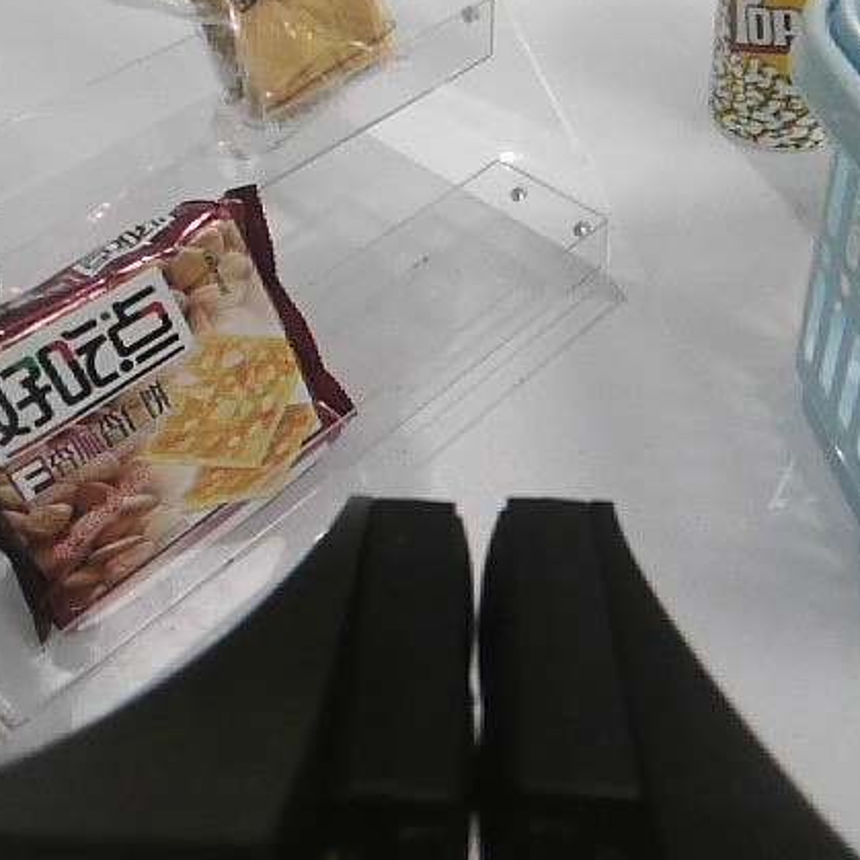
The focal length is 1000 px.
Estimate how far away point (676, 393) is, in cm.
47.7
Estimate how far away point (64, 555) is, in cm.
36.4
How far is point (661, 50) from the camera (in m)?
0.69
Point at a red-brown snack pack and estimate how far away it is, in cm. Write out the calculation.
Position in the image: (154, 388)
Edges: (53, 275), (196, 527)
Size in the image = sqrt((196 - 53)^2 + (527 - 275)^2) = 290 px
Real size ≈ 11.3 cm
Depth = focal length * real size / size in the image = 1000 * 11.3 / 290 = 39.0 cm
